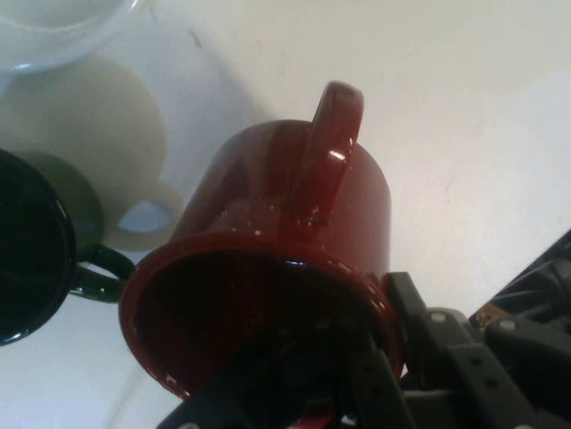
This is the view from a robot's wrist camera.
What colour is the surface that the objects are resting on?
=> The surface is white.
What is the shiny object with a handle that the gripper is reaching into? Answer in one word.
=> Mug
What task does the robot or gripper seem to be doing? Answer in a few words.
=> Gripping a red mug
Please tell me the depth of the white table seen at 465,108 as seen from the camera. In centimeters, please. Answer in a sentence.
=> The camera sees the white table seen at 465,108 at a depth of 32.3 cm.
